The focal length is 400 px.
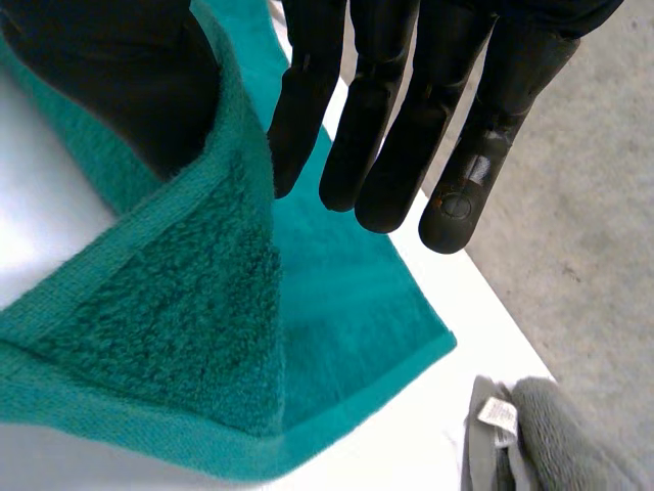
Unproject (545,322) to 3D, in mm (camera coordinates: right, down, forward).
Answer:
(338, 123, 609)

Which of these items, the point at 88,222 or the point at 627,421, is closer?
the point at 88,222

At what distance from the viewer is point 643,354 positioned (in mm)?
552

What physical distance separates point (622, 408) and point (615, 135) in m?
0.39

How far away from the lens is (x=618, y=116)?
531 millimetres

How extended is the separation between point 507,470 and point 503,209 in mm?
427

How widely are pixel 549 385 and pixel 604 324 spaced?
0.29 m

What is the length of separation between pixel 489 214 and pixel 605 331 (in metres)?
0.23

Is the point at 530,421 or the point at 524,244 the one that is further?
the point at 524,244

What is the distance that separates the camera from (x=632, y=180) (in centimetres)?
53.3

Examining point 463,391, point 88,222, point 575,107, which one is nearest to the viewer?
point 88,222

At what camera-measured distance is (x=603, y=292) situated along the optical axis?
1.857ft

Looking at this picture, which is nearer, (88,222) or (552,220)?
(88,222)

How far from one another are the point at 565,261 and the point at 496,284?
0.10 meters

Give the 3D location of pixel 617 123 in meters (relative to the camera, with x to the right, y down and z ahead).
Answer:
(0.393, -0.159, 0.532)

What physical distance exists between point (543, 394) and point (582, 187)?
35.2 centimetres

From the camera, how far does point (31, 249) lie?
0.524 ft

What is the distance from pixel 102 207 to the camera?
7.70 inches

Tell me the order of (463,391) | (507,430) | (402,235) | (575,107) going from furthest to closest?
(575,107) → (402,235) → (463,391) → (507,430)

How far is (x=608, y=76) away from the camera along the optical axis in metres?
0.53

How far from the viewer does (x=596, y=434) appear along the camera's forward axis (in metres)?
0.35

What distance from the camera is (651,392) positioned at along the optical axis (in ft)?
1.82

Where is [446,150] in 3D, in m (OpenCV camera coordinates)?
(0.197, -0.147, 0.646)
